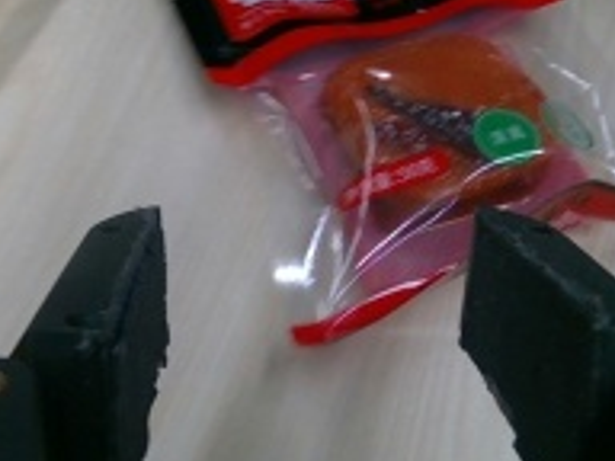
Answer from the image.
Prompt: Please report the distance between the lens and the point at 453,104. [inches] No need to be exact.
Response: roughly 7 inches

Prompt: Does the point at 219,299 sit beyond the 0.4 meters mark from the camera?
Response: no

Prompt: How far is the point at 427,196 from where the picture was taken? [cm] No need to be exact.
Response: roughly 18 centimeters

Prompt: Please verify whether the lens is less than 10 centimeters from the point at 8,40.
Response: no

